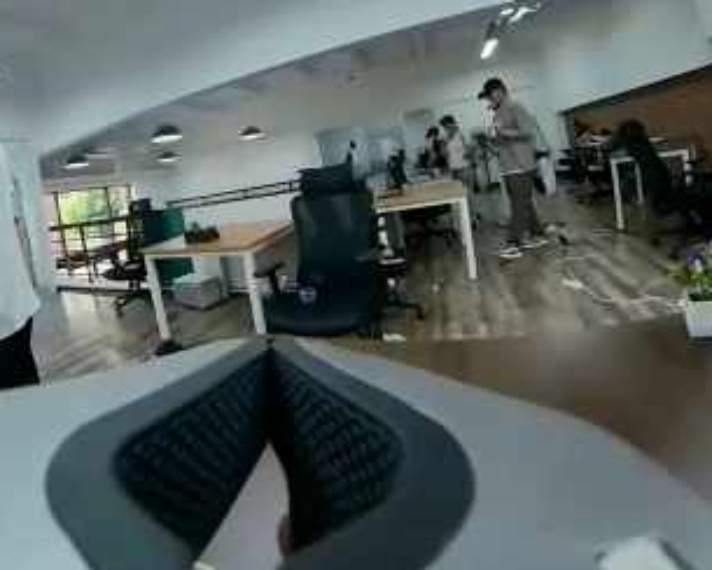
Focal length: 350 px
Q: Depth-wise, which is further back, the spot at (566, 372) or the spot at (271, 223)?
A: the spot at (271, 223)
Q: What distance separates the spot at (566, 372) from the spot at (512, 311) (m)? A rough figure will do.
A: 1.9 m
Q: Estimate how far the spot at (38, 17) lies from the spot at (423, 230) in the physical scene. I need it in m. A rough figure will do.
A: 5.7 m
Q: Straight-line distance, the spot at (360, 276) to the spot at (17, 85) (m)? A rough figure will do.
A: 5.8 m
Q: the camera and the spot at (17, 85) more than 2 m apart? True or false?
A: true
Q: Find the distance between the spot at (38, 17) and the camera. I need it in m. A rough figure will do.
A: 2.3 m
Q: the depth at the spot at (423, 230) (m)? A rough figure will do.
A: 4.5 m
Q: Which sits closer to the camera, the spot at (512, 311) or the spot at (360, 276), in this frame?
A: the spot at (360, 276)
